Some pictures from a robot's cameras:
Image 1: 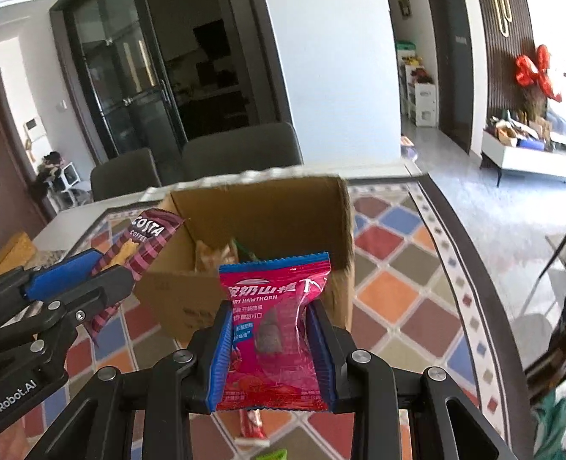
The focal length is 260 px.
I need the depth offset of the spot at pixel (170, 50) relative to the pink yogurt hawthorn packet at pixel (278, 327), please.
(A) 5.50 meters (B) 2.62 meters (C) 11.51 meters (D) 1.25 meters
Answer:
B
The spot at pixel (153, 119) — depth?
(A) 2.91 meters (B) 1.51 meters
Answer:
B
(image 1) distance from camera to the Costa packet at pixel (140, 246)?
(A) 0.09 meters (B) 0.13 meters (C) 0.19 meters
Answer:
B
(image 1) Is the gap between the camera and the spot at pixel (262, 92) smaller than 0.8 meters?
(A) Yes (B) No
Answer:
B
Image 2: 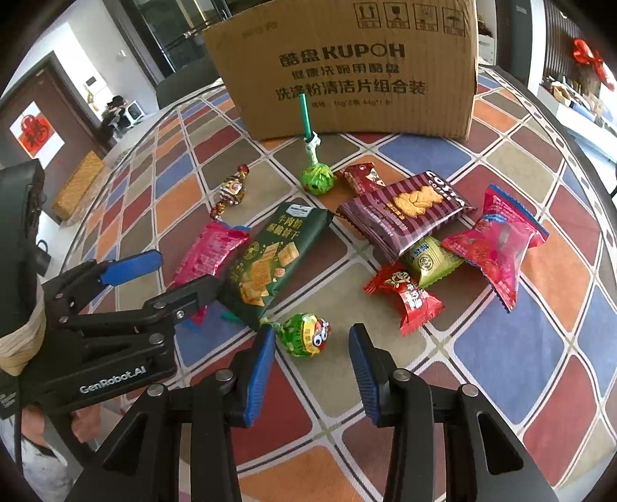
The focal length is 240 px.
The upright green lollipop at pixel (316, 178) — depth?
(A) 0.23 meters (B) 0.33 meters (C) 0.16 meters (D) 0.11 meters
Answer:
C
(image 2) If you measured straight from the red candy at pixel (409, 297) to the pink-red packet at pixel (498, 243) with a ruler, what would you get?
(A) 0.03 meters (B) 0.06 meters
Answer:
B
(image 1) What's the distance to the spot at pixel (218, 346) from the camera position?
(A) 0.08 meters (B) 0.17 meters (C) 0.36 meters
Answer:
A
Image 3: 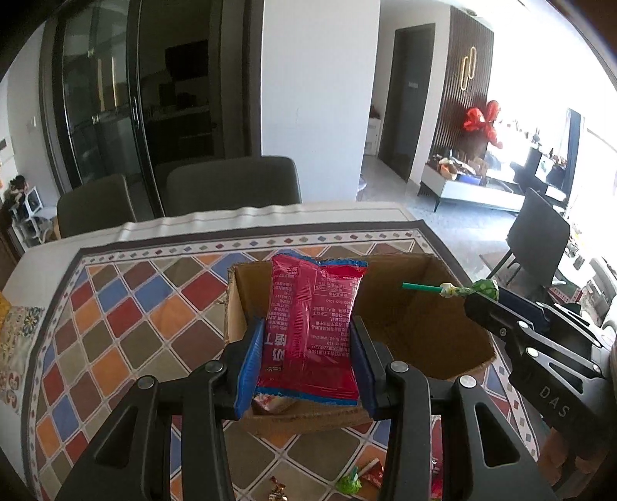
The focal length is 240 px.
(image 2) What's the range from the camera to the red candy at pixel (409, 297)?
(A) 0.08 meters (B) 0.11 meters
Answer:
B
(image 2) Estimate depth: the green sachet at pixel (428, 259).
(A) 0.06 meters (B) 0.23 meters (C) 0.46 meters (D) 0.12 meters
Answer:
D
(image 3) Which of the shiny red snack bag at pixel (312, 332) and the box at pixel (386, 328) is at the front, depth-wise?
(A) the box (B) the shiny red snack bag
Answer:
B
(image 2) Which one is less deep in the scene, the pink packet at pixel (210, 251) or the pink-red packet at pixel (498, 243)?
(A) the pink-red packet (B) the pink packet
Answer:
A
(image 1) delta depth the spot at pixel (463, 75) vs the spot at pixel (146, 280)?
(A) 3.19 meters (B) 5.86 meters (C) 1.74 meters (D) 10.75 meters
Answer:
C
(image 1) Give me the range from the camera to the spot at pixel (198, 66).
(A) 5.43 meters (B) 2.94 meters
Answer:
B
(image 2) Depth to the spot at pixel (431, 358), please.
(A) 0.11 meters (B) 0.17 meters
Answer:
A
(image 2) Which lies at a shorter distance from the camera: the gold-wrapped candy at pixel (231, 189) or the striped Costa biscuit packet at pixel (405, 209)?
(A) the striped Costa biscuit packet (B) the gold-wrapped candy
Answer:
A
